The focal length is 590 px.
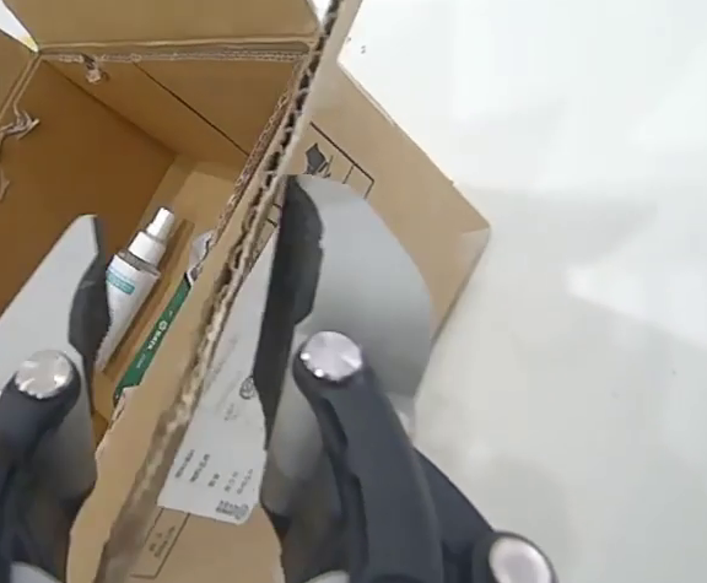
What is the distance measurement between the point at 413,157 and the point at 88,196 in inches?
12.72

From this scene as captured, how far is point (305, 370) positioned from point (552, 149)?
282mm

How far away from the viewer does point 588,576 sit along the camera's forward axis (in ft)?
0.864

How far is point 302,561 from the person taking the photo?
0.276ft

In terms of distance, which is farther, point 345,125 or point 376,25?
point 376,25

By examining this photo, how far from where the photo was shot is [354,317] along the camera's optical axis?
0.100m

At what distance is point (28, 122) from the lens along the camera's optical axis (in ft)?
1.304

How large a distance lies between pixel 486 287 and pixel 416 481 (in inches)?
10.07

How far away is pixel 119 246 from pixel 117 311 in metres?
0.083

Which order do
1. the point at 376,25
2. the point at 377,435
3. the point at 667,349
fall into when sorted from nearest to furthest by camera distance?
the point at 377,435 → the point at 667,349 → the point at 376,25

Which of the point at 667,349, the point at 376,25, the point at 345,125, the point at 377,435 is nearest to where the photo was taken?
the point at 377,435

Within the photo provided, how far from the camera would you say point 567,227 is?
12.42 inches

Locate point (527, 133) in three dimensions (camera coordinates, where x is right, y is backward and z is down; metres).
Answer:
(0.090, -0.345, -0.085)

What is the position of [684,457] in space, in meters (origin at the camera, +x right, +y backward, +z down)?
(0.122, -0.262, 0.063)

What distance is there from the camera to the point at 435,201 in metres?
0.271

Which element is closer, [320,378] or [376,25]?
[320,378]

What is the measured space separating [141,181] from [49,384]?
452mm

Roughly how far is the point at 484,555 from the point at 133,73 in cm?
33.8

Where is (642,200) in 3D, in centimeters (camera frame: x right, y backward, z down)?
(12.7, -30.2, -4.1)

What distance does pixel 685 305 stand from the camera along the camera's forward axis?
280 millimetres

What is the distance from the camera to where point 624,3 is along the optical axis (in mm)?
338

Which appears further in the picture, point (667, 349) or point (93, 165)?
point (93, 165)

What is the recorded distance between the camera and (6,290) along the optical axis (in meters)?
0.425
